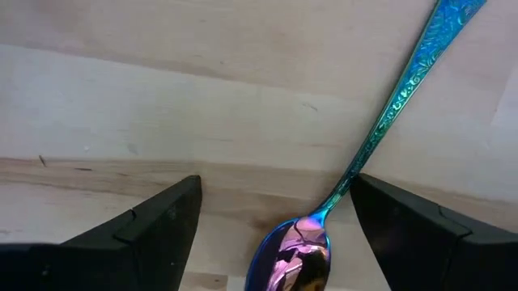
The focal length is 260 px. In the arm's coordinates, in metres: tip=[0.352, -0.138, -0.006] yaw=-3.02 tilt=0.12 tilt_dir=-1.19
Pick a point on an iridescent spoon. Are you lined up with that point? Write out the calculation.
Iridescent spoon: at (355, 169)
Going straight down, the gripper lands at: (282, 177)
Error right in the image: about 0.033 m
Error up in the image: about 0.005 m
Image right, in the arm's axes = (cos(yaw), sin(yaw)) = (cos(-3.02), sin(-3.02)) = (-0.993, -0.121)
Image up, in the arm's axes = (-sin(yaw), cos(yaw)) = (0.121, -0.993)
Move = error right * image right + error up * image up = 0.033 * (-0.993, -0.121) + 0.005 * (0.121, -0.993) = (-0.032, -0.009) m
New position = tip + move = (0.352, -0.138) + (-0.032, -0.009) = (0.320, -0.147) m
Distance to move = sqrt((-0.032)^2 + (-0.009)^2) = 0.033 m
Lined up (within 0.02 m)? 0.033 >= 0.02, so no
